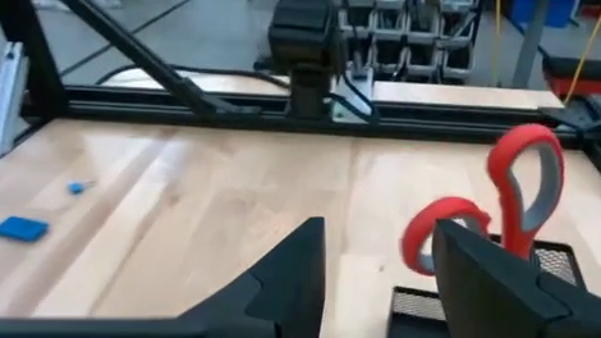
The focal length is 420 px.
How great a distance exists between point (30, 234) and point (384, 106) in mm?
429

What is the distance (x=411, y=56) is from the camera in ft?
6.788

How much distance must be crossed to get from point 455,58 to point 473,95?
157.9 cm

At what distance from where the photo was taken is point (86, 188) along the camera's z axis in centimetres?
47.0

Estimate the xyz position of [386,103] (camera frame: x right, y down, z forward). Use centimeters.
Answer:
(12.5, -9.5, 58.3)

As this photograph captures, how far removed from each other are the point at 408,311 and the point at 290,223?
5.77 inches

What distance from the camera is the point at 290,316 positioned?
2.56 inches

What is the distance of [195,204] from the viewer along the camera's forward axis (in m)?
0.441

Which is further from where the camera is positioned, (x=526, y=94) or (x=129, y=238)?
(x=526, y=94)

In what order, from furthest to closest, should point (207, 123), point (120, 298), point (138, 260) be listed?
point (207, 123), point (138, 260), point (120, 298)

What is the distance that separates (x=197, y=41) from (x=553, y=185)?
3390mm

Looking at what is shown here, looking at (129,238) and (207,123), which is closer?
(129,238)

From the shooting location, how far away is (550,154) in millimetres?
165

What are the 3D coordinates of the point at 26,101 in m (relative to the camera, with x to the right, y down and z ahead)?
(-0.362, -0.089, 0.577)

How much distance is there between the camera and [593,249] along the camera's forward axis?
0.366 metres

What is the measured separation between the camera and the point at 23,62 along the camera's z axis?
54.5cm

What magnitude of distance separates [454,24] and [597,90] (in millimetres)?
787

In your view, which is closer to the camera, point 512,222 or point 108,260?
point 512,222

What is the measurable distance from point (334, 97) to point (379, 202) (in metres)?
0.177

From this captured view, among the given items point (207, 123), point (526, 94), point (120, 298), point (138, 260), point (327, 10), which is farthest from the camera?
point (526, 94)

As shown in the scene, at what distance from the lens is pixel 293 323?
66 millimetres

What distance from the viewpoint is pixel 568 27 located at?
142.70 inches

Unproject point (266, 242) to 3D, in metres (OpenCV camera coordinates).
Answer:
(-0.031, 0.069, 0.392)
